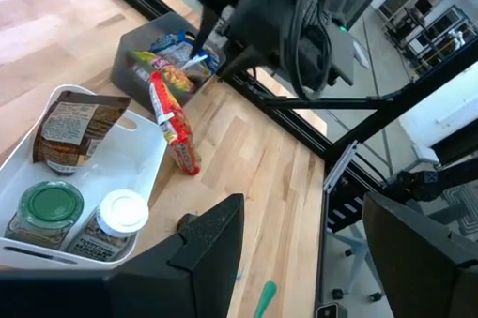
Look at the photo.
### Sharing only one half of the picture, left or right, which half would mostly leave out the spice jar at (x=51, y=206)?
Right

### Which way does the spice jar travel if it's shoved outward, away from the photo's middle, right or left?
Left

